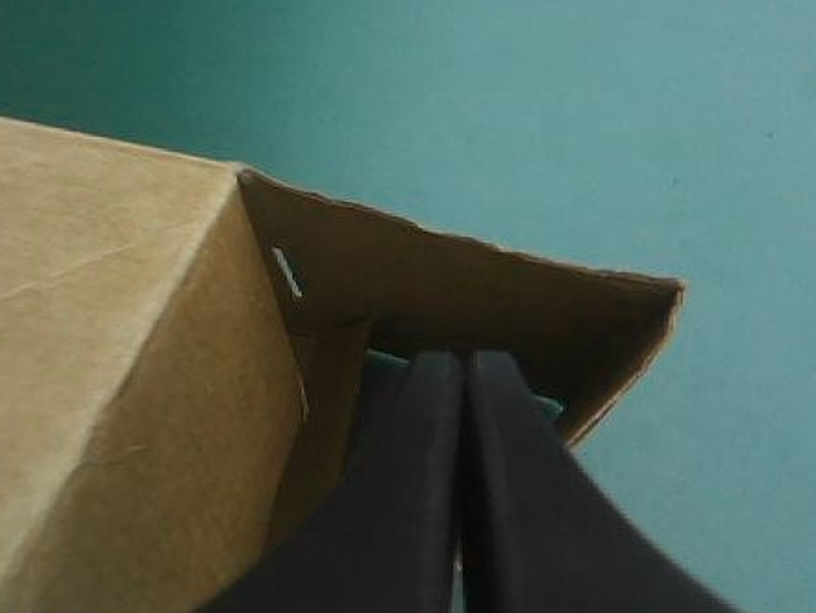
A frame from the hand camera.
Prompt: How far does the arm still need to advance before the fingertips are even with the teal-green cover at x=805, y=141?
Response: 31.2 cm.

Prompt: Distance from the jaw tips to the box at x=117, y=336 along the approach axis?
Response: 5.4 cm.

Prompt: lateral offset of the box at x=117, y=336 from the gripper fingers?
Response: Left 6.7 cm.

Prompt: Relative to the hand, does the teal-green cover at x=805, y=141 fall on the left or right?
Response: Right.

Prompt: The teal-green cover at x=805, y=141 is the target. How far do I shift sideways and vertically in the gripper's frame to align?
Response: Right 16.6 cm and down 6.5 cm.

